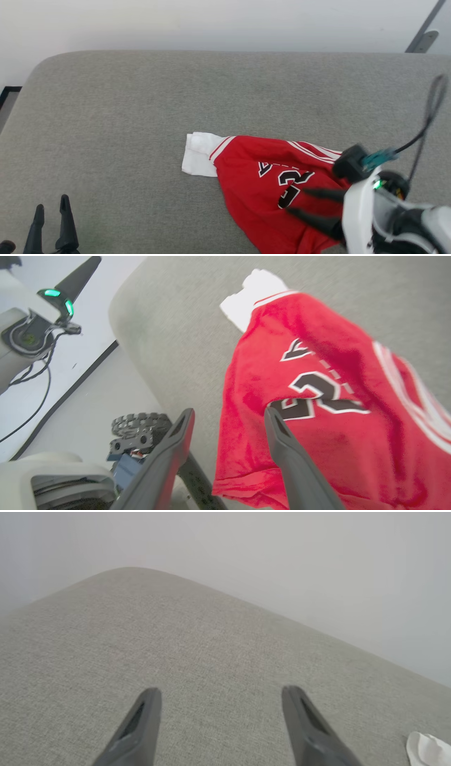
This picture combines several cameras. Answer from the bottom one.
What's the distance from my viewpoint to the spot at (x=117, y=764)? In cm, please. Tell me briefly. Answer: Looks like 7.0 centimeters.
From where this photo was taken, how far away is the spot at (x=91, y=534)? In cm, please. Tell me briefly. Answer: It's 68.4 centimeters away.
Tell me if the spot at (x=402, y=627) is beyond 30 centimeters from the camera. Answer: Yes
camera distance: the spot at (x=436, y=715) less than the spot at (x=350, y=718)? Answer: No
please estimate depth for the spot at (x=219, y=601)
In cm, please. Tell me briefly. Answer: Approximately 46.1 centimeters.
Range to the spot at (x=14, y=578)? In cm, please. Tell me briefly. Answer: Maybe 72.2 centimeters.
Distance of the spot at (x=402, y=627) relative to the spot at (x=117, y=764)? In cm, please. Tell me briefly. Answer: That's roughly 66.5 centimeters.
